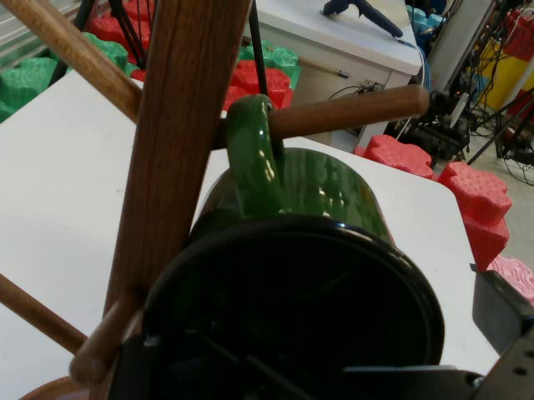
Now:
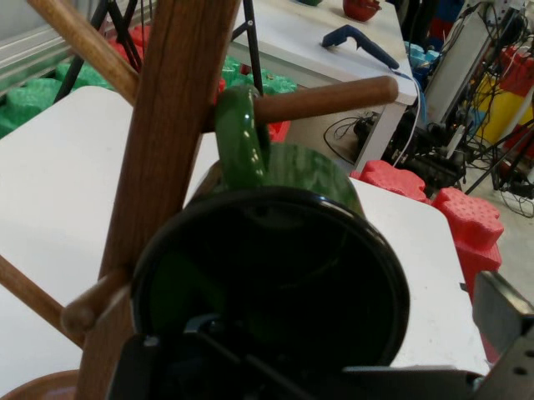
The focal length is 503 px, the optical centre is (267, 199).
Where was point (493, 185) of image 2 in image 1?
[496, 153]
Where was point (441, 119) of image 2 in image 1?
[445, 87]
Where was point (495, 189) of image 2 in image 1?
[498, 157]
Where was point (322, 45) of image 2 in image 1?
[323, 13]
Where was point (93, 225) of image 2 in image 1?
[96, 215]
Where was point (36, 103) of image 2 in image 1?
[31, 85]
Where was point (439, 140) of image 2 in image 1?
[442, 108]
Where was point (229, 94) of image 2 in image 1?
[241, 108]
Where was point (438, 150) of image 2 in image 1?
[441, 119]
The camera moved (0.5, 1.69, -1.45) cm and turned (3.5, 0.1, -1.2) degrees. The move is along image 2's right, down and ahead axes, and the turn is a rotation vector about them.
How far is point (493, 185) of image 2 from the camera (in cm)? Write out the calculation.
In image 1: (496, 153)
Lens distortion: small
Corrected for the turn = (496, 153) rotated by (-3.5, -0.1, 1.2) degrees = (495, 189)
Parallax in y = 189 − 185 = 4 px, too small to triangulate
Depth ≈ 240.9 cm
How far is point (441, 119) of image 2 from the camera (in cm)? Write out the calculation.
In image 1: (445, 87)
Lens distortion: small
Corrected for the turn = (445, 87) rotated by (-3.5, -0.1, 1.2) degrees = (444, 123)
Parallax in y = 123 − 119 = 4 px, too small to triangulate
Depth ≈ 210.2 cm
